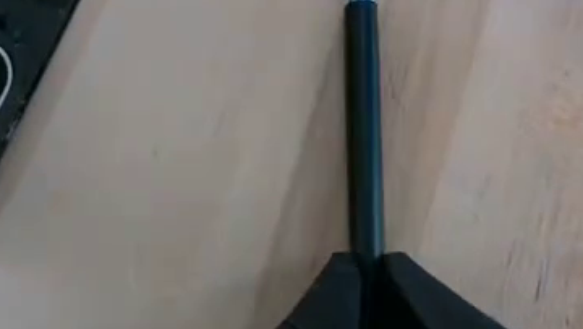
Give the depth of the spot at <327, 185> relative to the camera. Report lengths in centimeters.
It's roughly 10.3 centimeters from the lens.
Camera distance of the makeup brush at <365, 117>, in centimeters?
Roughly 10.2 centimeters from the viewpoint.
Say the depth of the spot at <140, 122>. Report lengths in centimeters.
10.9 centimeters from the camera.
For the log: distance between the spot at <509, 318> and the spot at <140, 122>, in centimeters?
Looks like 8.0 centimeters.
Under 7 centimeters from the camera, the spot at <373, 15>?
no
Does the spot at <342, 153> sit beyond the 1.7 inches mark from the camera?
yes
